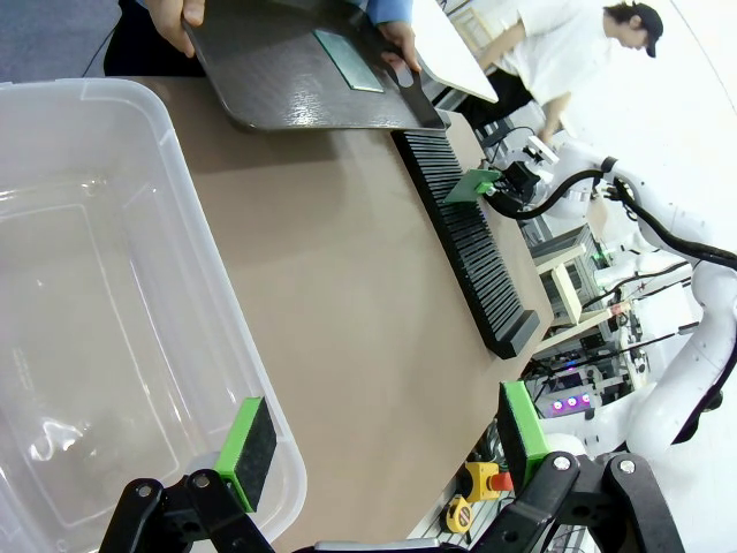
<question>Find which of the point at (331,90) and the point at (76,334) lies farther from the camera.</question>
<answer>the point at (331,90)</answer>
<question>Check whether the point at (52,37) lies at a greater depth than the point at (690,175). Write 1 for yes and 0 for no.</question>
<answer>0</answer>
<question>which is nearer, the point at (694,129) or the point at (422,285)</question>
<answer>the point at (422,285)</answer>
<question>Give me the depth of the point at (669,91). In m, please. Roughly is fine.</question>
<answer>2.56 m</answer>
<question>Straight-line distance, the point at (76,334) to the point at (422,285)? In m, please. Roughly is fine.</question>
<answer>0.47 m</answer>
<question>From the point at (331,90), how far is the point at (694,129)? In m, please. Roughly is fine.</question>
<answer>3.58 m</answer>
